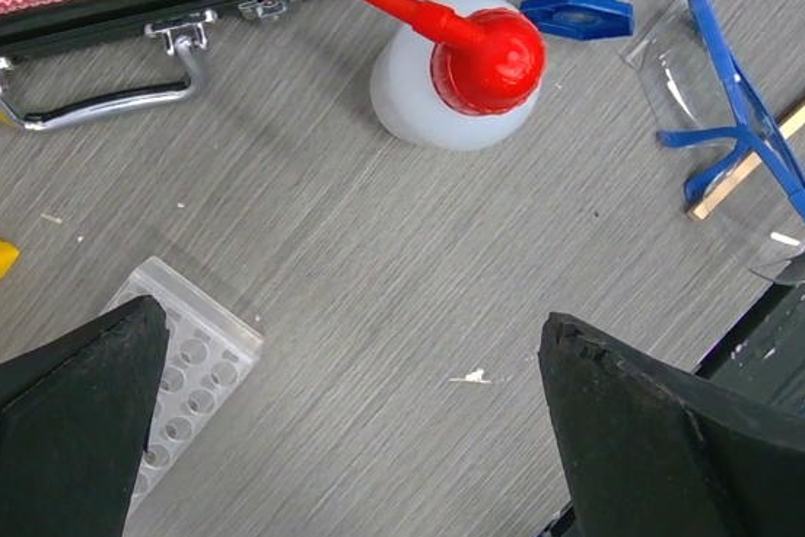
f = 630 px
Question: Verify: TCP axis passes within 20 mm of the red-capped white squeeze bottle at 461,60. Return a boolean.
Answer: false

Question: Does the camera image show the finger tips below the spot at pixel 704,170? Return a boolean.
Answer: true

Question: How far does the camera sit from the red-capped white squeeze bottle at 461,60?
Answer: roughly 191 mm

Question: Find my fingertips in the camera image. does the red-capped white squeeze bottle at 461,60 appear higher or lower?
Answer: higher

